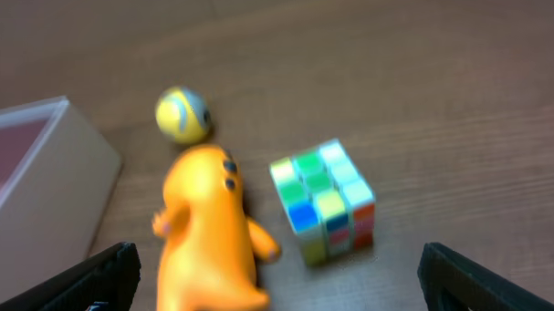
Between point (418, 95) and point (341, 32), the one lying at greater depth is point (341, 32).
In this image, the depth of point (513, 241) is roughly 20.4 centimeters.
From the lens, point (182, 184) is about 22.3 centimeters away.
